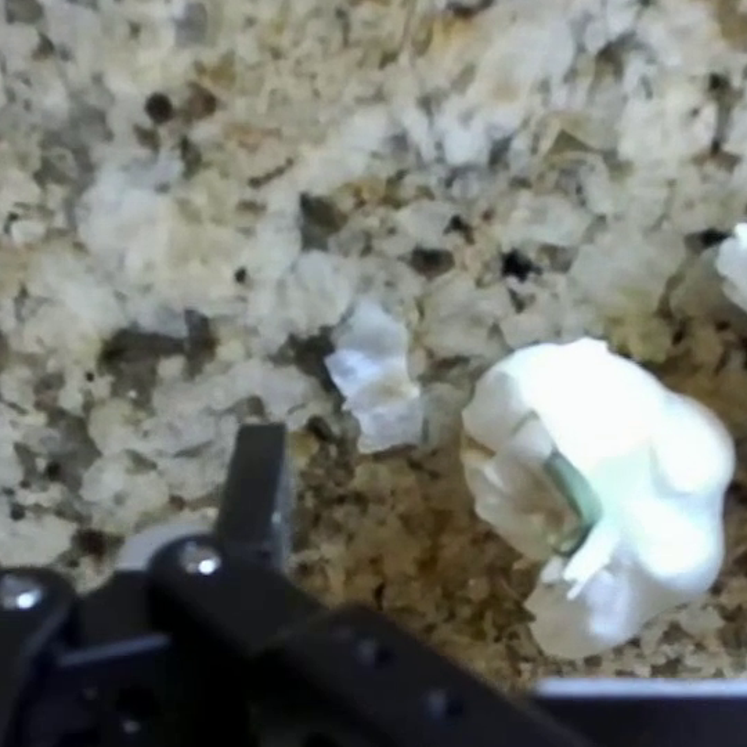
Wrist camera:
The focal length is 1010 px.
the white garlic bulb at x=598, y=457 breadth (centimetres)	4.2
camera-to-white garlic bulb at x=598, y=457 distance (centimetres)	15.3
